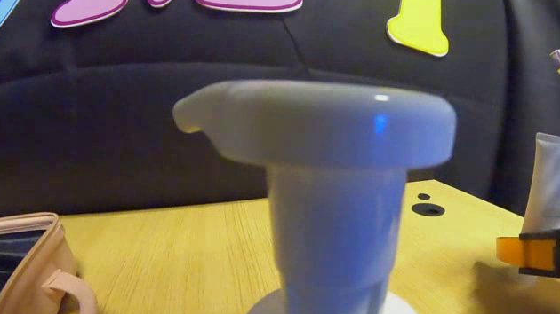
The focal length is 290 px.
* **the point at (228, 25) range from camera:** 342 mm
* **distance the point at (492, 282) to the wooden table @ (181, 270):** 329 mm
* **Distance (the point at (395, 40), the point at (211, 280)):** 470 mm
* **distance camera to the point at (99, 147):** 359 mm
